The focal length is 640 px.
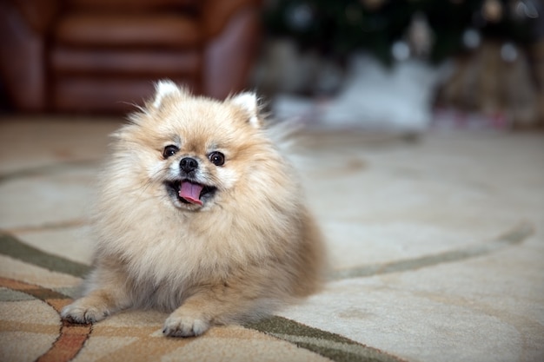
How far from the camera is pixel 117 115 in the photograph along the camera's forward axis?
190 inches

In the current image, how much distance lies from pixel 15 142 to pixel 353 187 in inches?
75.9

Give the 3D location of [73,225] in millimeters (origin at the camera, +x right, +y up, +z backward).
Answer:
(-647, -144, -2078)

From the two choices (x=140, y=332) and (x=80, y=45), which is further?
(x=80, y=45)

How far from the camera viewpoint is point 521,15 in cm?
504

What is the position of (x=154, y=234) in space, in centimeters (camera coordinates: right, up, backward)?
(-25, -12, -138)

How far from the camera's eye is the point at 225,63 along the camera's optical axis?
4656 millimetres

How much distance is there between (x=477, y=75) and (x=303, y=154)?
2410 millimetres

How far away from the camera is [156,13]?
4.96 metres

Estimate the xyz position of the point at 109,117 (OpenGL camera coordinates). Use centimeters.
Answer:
(-121, 47, -475)

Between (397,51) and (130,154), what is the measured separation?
3980mm

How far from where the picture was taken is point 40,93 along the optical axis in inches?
183

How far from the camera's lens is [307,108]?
199 inches

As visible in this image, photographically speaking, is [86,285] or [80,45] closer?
[86,285]

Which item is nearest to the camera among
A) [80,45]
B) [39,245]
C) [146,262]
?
[146,262]

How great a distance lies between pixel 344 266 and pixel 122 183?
0.68 m

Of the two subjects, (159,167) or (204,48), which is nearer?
(159,167)

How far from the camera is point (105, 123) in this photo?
4.45m

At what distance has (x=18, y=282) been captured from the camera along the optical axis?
4.94ft

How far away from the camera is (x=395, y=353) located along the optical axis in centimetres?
116

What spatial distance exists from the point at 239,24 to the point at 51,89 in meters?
1.46

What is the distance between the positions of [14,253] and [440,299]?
1128mm

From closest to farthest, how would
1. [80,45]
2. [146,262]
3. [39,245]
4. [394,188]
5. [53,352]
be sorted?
[53,352] < [146,262] < [39,245] < [394,188] < [80,45]
